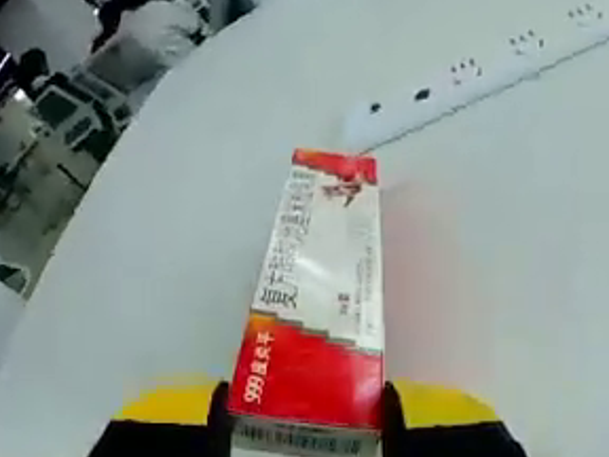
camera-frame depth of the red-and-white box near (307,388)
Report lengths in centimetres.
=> 10.8
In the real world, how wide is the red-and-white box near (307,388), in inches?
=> 1.5
